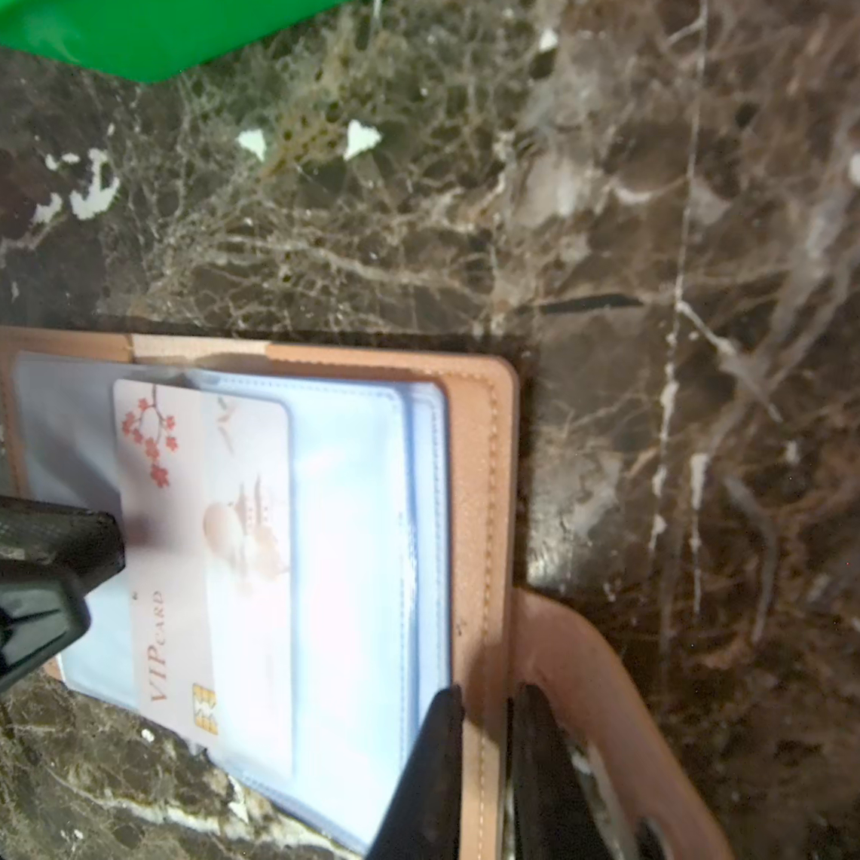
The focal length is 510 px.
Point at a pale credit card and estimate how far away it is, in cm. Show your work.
Position in the image: (200, 447)
Edges: (200, 392), (209, 747)
Apparent size = sqrt((209 - 200)^2 + (747 - 392)^2) = 355 px
Actual size: about 8.5 cm
Depth = focal length * actual size / apparent size = 510 * 8.5 / 355 = 12.2 cm
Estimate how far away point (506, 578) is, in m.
0.09
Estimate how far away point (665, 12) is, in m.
0.07
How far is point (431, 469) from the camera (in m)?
0.09
